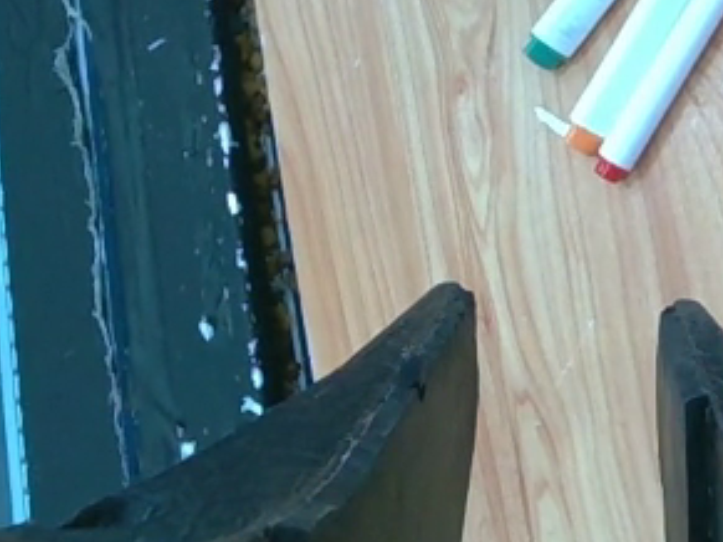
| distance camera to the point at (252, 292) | 367 millimetres |
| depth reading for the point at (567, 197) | 288 millimetres |
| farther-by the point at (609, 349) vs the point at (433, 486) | 159 millimetres |
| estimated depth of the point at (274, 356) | 363 millimetres |
